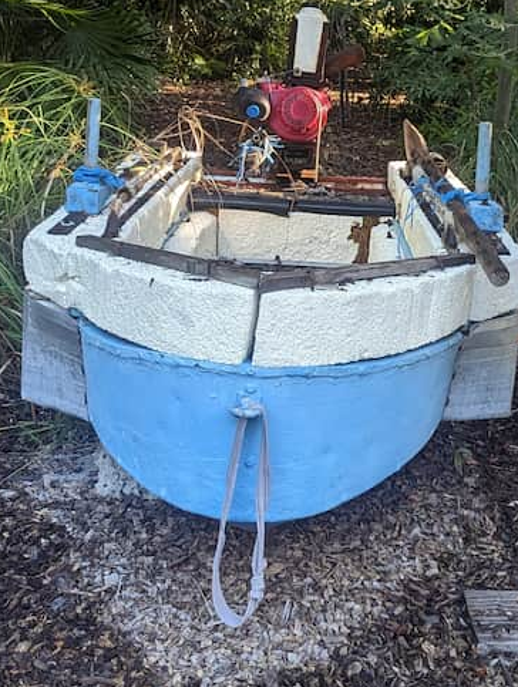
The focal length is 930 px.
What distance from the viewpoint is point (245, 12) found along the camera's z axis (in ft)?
30.5

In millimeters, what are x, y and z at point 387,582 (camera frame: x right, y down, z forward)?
(376, 675, 2781)

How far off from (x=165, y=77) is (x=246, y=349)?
736 centimetres

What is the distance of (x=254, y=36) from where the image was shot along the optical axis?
31.2ft

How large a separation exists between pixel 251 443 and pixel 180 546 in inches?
24.8

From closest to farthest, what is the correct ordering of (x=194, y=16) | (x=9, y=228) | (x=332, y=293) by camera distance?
(x=332, y=293)
(x=9, y=228)
(x=194, y=16)

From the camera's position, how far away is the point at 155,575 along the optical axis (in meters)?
2.83

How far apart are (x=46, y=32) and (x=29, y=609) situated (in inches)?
150

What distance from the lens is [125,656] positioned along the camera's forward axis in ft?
8.40

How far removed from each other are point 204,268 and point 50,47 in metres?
3.65

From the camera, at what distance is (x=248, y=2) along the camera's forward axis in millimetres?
9307

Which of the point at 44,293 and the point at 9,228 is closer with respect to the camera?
the point at 44,293

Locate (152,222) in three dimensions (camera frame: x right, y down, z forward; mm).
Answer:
(-367, -426, 3278)

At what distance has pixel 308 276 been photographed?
88.8 inches

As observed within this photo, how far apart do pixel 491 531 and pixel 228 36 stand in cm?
764

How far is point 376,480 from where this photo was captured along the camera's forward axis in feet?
8.77

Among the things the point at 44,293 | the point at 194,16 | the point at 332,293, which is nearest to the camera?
the point at 332,293

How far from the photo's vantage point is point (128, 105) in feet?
19.1

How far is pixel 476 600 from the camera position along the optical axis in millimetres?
2642

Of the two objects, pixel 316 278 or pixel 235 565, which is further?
pixel 235 565

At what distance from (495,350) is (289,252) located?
1.38 metres

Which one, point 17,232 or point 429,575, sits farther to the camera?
point 17,232

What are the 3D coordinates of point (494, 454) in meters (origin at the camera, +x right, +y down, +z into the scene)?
(0.86, 0.40, 3.40)
